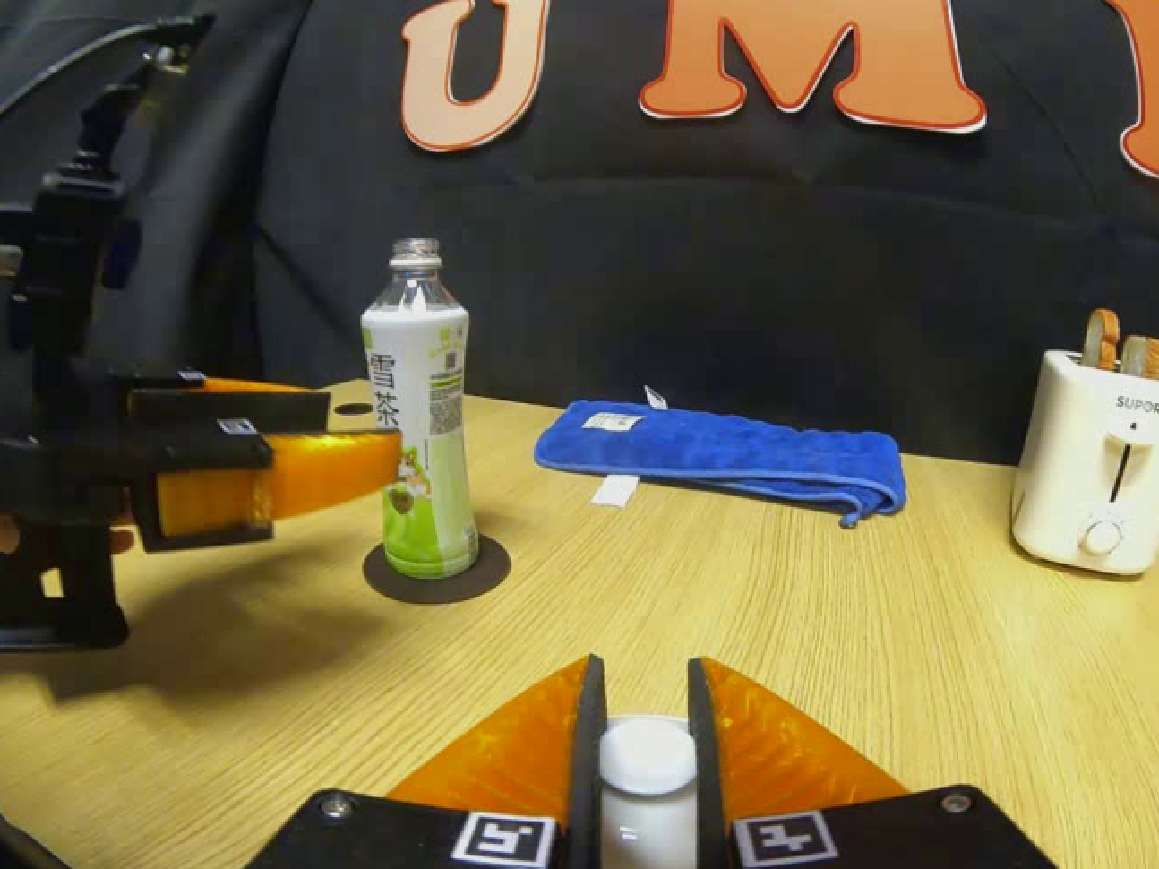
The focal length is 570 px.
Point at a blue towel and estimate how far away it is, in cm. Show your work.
Pixel: (701, 448)
Opposite edges: (539, 440), (904, 484)
Apparent size = sqrt((904 - 539)^2 + (484 - 440)^2) = 368 px
Real size: about 31.6 cm
Depth = focal length * real size / apparent size = 570 * 31.6 / 368 = 48.9 cm
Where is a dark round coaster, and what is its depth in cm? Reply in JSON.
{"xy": [423, 592], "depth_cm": 28.7}
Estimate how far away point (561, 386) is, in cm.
65.1
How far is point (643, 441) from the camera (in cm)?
49.2
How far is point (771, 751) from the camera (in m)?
0.10
